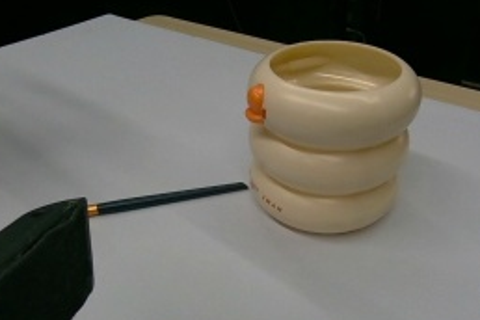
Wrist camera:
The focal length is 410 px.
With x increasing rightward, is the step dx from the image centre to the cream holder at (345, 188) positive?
yes
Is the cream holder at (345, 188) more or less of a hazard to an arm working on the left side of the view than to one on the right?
less
